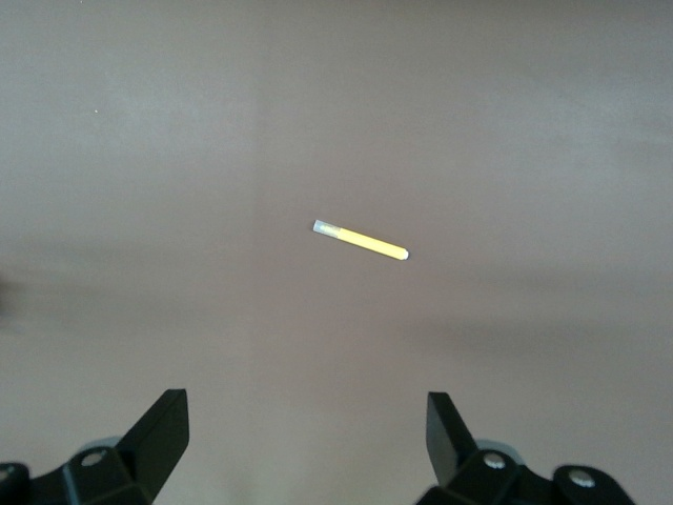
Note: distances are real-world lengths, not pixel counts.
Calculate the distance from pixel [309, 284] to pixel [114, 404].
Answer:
They're about 36.3 cm apart.
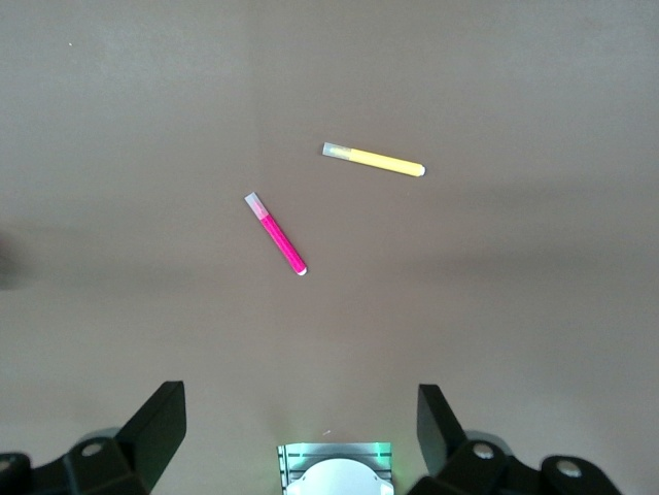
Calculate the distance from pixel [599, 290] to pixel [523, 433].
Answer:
They're about 27.5 cm apart.
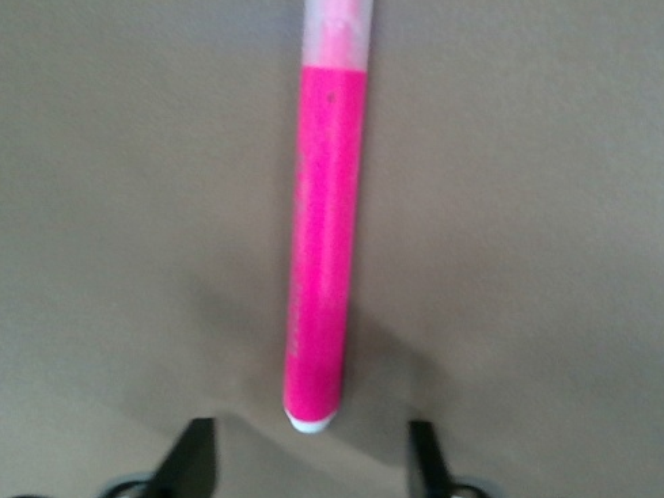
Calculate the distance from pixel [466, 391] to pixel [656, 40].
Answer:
They're about 9.8 cm apart.
